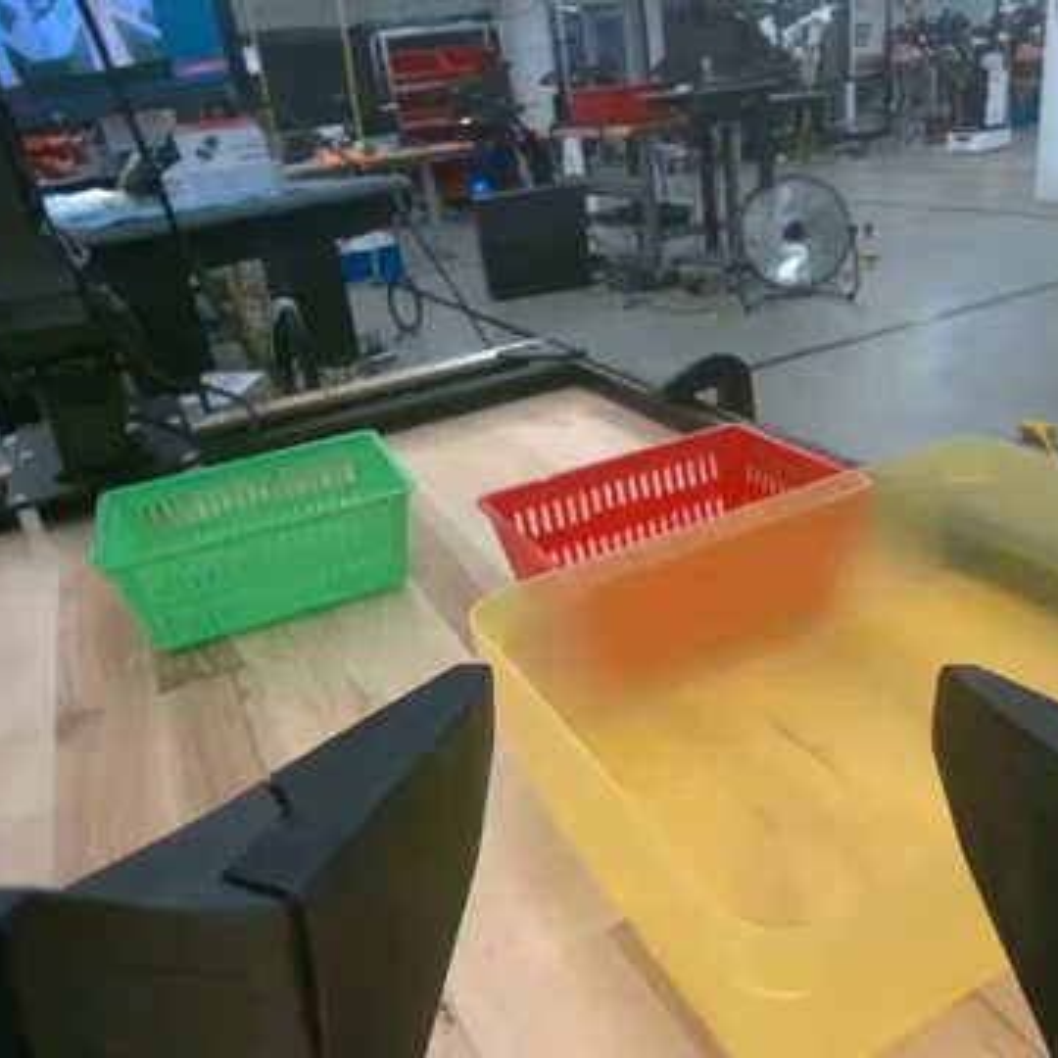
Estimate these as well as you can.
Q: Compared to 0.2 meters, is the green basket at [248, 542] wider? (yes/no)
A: no
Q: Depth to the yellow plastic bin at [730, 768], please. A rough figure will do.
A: roughly 0.35 meters
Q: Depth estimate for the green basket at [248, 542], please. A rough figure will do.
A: roughly 0.46 meters
